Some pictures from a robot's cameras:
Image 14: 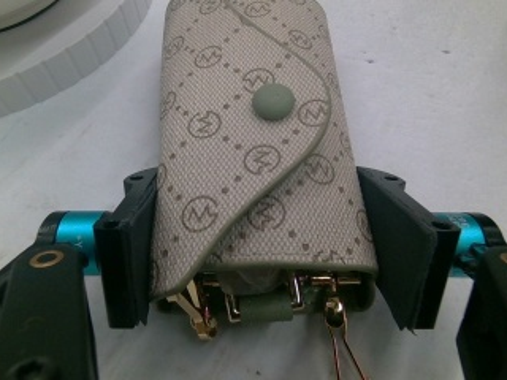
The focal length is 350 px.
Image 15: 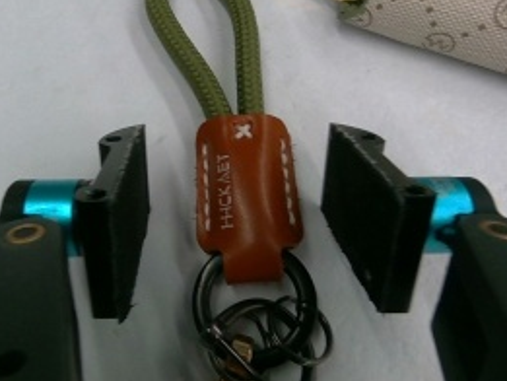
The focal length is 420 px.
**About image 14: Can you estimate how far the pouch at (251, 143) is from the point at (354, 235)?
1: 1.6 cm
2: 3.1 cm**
2

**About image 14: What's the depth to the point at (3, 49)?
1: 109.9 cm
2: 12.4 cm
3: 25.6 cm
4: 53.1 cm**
2

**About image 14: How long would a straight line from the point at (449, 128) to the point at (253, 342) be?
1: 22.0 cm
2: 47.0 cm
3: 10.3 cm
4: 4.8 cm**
3

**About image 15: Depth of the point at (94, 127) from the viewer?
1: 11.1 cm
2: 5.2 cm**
1

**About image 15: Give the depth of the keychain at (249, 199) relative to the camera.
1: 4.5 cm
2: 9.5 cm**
2

